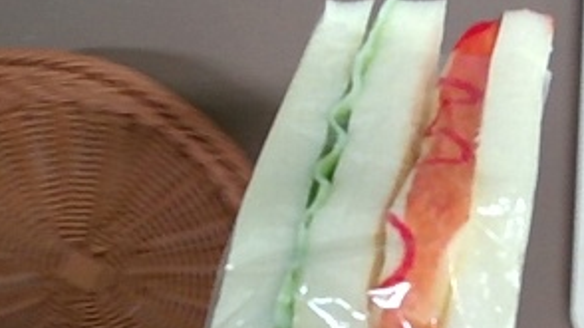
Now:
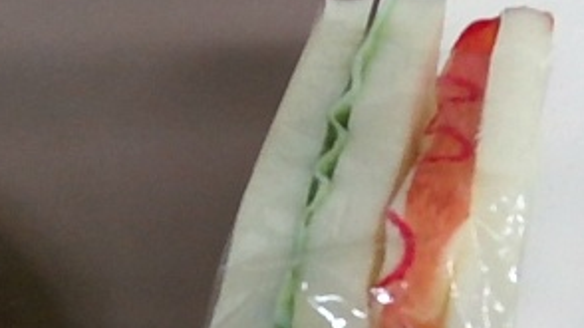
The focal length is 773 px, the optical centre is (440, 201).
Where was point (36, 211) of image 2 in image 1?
hidden
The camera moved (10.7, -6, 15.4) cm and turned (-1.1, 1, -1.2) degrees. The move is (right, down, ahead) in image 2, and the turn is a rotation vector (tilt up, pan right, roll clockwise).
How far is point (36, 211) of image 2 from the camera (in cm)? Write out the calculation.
In image 1: hidden, so can't triangulate
Estimated depth ≈ 33.6 cm
